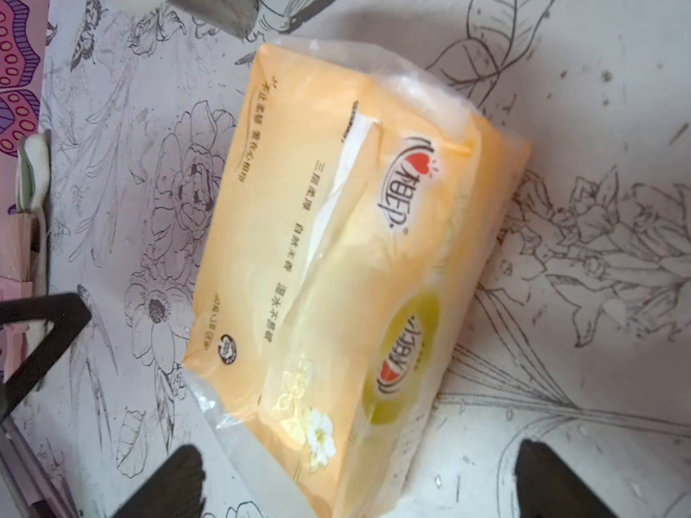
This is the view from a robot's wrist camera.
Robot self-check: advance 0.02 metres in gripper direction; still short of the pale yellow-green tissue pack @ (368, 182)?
yep
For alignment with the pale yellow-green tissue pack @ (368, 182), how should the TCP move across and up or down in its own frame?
right by 0.001 metres, up by 0.048 metres
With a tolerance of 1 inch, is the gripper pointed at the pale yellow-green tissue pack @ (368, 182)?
nope
